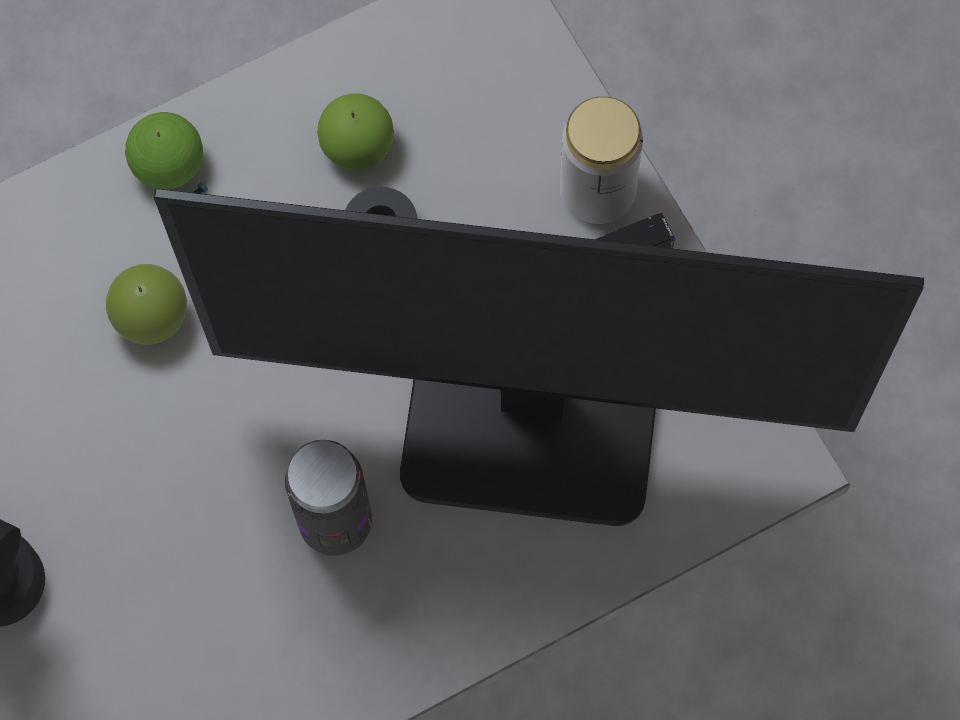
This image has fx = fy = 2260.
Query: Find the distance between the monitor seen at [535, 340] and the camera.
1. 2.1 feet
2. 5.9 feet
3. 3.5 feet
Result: 2
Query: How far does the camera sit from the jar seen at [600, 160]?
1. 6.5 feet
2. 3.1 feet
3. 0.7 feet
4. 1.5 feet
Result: 1
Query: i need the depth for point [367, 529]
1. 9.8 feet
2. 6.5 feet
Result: 2
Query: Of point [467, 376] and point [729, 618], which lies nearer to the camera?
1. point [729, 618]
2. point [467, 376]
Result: 2
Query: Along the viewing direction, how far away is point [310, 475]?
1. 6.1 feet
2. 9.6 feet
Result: 1
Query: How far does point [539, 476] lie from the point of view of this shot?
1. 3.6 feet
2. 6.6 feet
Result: 2
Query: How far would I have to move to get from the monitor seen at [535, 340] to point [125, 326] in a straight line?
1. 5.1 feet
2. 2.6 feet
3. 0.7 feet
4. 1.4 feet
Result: 4
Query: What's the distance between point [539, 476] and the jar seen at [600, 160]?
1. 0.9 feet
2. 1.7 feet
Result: 1
